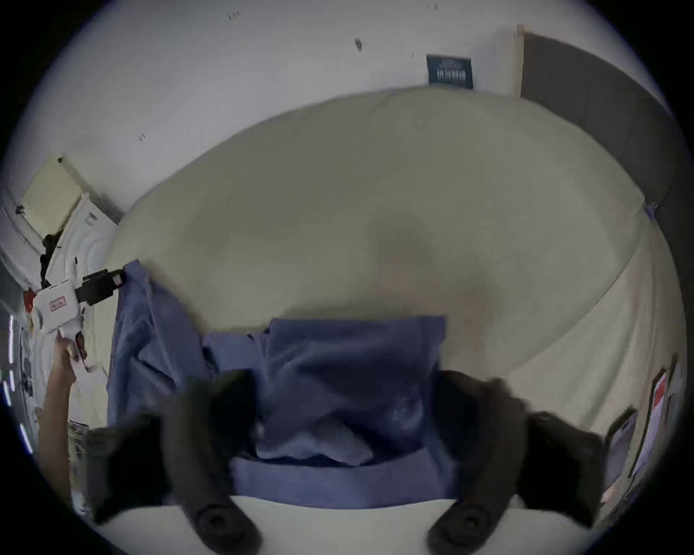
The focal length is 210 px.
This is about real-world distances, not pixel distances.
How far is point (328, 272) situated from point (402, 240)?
0.230 feet

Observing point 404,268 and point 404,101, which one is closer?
point 404,268

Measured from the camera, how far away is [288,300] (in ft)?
0.565

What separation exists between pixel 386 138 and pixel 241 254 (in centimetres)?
26.9

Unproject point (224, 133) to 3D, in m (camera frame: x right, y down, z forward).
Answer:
(-0.486, -0.570, 0.581)

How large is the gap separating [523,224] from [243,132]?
853mm

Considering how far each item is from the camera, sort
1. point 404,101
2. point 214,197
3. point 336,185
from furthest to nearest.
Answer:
point 404,101, point 214,197, point 336,185

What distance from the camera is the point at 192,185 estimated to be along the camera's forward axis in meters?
0.412

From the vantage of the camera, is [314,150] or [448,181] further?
[314,150]

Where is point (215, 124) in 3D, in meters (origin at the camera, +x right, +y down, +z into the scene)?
(-0.513, -0.598, 0.535)

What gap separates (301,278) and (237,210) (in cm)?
17.7

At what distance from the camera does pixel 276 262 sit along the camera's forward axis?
19.6 cm

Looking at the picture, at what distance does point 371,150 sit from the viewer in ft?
0.850

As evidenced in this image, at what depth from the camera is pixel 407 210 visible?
0.618 feet

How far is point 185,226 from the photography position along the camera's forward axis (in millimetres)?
298

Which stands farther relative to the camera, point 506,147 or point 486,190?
point 506,147

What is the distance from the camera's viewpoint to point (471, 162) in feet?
0.667

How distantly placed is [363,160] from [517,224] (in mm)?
204

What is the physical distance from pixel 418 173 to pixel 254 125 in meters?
0.710

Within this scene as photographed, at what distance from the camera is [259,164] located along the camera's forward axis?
1.082 ft

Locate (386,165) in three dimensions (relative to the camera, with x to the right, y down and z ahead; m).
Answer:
(0.049, -0.142, 0.232)

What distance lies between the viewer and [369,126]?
308 mm

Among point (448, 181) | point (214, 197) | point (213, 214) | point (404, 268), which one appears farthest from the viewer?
point (214, 197)
